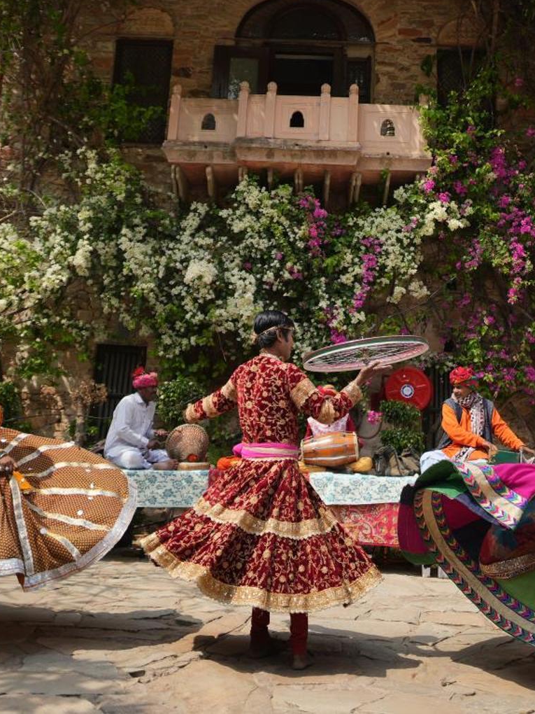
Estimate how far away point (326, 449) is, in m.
4.062
